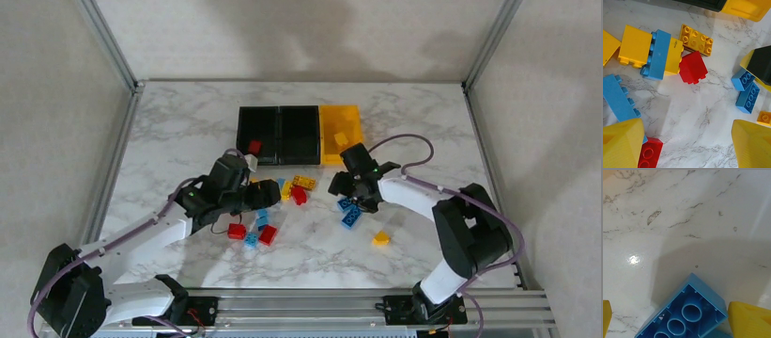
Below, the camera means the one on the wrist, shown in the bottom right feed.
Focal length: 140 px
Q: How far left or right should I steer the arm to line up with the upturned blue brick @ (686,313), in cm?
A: 1.1 cm to the right
